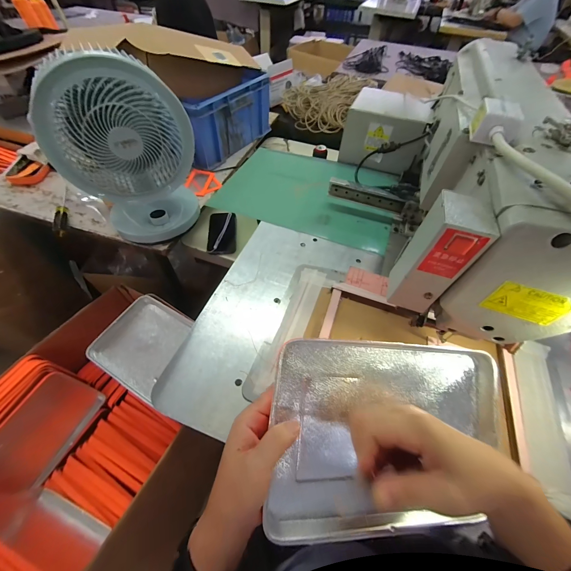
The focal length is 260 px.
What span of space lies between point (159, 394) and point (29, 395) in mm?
495

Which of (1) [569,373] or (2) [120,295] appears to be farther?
(2) [120,295]

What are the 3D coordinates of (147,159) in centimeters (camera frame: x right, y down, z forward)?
(-25.5, -23.3, 46.9)

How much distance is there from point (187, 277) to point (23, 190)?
1.511 ft

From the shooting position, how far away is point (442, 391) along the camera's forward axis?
0.297 meters

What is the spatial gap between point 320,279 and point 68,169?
45.6 centimetres

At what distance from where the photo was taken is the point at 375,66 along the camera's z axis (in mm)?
1273

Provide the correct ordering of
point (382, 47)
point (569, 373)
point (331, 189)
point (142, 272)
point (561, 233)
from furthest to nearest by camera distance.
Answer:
point (382, 47) > point (142, 272) > point (331, 189) > point (569, 373) > point (561, 233)

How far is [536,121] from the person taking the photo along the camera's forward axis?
292 millimetres

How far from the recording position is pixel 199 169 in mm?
743

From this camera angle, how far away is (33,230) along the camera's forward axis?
0.770 meters

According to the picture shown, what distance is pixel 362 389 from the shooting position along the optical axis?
274 mm

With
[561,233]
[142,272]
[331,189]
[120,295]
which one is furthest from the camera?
[142,272]

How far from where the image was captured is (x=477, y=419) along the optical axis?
0.301m

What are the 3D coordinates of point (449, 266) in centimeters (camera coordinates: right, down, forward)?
(15.4, -1.7, 23.9)

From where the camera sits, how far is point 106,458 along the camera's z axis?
2.122 ft

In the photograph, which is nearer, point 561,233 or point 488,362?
point 561,233

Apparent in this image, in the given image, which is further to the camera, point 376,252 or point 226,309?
point 376,252

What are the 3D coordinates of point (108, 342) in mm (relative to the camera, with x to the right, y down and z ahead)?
(-398, 128, 573)

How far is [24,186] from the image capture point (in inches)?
26.54

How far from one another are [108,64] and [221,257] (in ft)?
1.264

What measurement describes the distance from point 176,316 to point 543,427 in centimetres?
67.9

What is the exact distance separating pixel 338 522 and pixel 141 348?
1.667 ft
